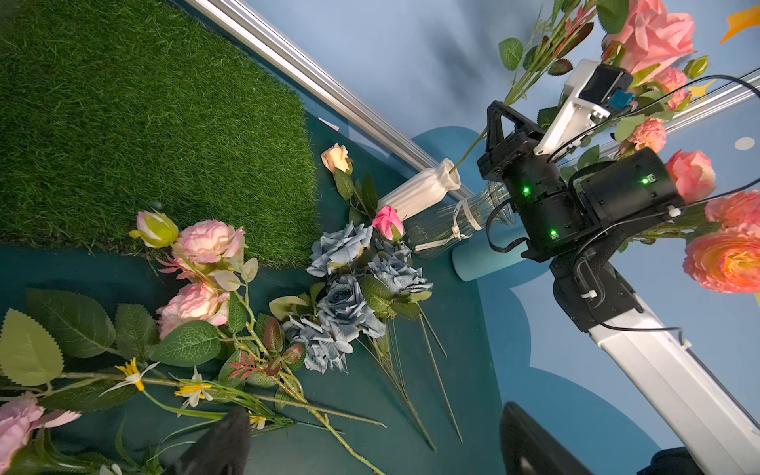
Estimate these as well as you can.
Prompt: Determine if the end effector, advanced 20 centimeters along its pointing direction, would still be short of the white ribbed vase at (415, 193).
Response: Yes

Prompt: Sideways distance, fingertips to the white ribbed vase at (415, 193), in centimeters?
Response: 6.9 centimeters right

